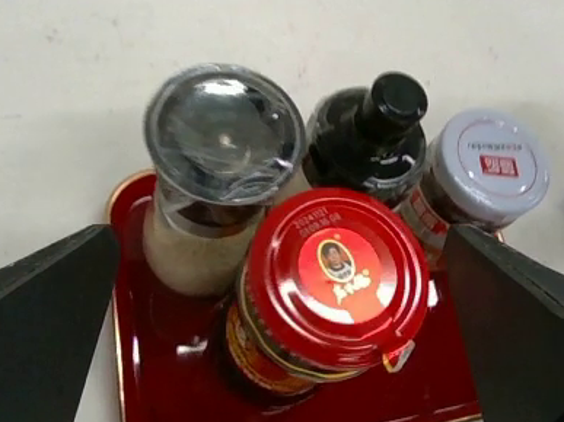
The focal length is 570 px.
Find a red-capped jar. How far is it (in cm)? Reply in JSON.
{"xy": [328, 306], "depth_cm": 18.8}
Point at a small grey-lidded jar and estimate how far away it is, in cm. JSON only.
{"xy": [487, 175], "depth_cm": 28.5}
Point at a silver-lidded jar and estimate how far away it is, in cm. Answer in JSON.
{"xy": [225, 130], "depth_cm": 21.7}
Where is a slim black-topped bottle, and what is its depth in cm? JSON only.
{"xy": [367, 144], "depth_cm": 24.9}
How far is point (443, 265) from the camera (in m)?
0.345
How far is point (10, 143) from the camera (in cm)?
33.8
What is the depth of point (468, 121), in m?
0.299
